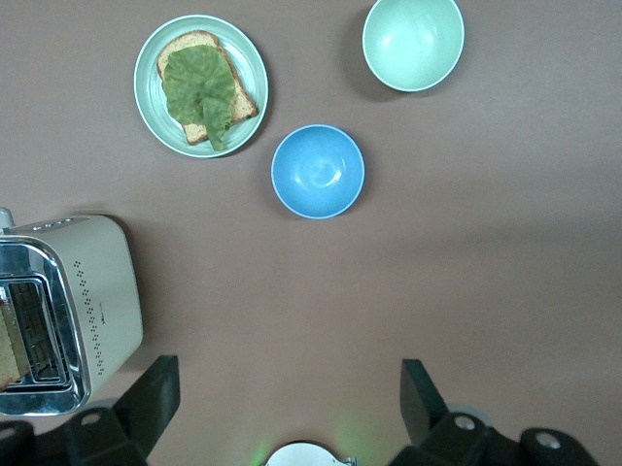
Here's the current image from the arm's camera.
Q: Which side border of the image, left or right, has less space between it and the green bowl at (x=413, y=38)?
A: right
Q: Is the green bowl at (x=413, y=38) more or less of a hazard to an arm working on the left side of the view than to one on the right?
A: less
